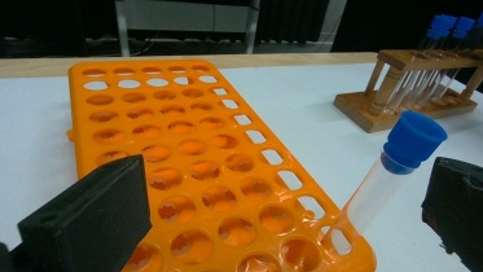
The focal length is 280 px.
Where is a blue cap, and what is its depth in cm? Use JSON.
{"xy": [417, 135], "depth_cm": 9.1}
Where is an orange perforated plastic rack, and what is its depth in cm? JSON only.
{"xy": [231, 254], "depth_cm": 12.5}
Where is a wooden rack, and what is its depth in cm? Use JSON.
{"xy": [360, 105], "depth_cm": 34.6}
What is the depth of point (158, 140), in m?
0.176
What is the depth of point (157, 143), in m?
0.175
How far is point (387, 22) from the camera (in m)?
1.268
